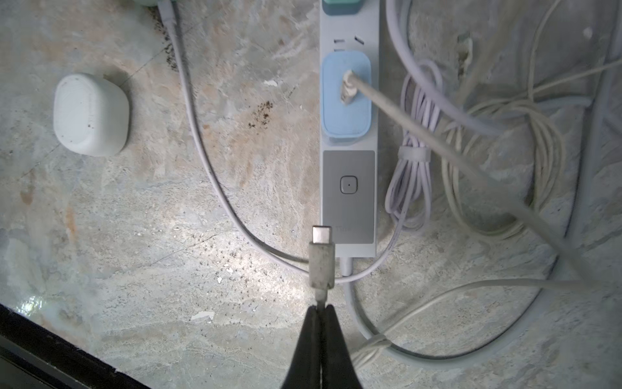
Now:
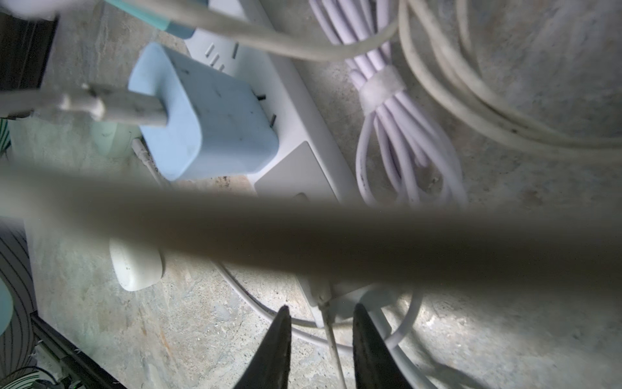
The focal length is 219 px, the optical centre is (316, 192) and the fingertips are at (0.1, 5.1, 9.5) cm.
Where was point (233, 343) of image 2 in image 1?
[190, 249]
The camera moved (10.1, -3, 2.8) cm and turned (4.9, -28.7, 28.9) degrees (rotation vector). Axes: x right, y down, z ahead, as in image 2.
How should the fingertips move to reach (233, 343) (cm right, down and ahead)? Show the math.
In image 1: (190, 249)
Lens distortion: small
With the camera's turn undone = (190, 249) rotated by (-4.9, 28.7, -28.9) degrees = (348, 286)
Parallax in x = 348 - 233 = 115 px
Pixels from centre = 348 - 316 = 32 px
Depth = (focal length * move right - pixels from centre * move ahead) / parallax = (219 * 10.1 - 32 * 2.8) / 115 = (2211.9 - 89.6) / 115 = 2122.3 / 115 = 18.5 cm
Right of the camera ≈ -7.0 cm
Down from the camera ≈ 12.0 cm
Offset = (right, down, depth) - fingertips = (-7.0, 12.0, 18.5) - (0.1, 5.1, 9.5) = (-7.1, 6.9, 9.0) cm
Between the fingers? no
